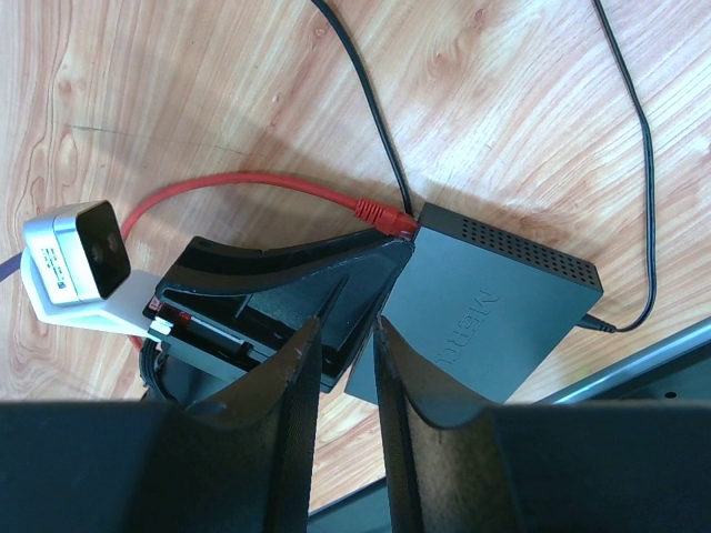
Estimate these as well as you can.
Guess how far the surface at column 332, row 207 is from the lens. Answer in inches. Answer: About 10.0 in
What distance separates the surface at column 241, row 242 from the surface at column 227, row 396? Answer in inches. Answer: About 8.6 in
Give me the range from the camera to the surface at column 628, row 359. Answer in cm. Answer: About 26.7 cm
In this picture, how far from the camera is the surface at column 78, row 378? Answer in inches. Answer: About 18.1 in
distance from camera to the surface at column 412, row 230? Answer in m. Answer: About 0.228 m
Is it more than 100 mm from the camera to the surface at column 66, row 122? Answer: Yes
